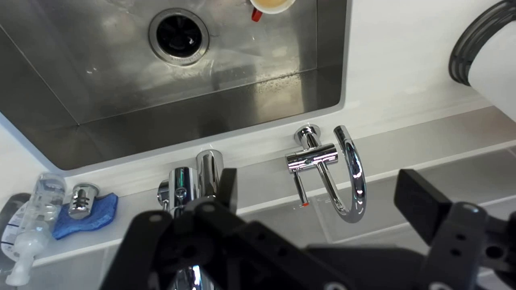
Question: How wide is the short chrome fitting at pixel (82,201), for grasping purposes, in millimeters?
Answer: 41 millimeters.

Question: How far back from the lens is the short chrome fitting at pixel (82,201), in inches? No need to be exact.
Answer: 22 inches.

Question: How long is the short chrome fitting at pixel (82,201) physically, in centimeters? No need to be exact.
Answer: 7 centimeters.

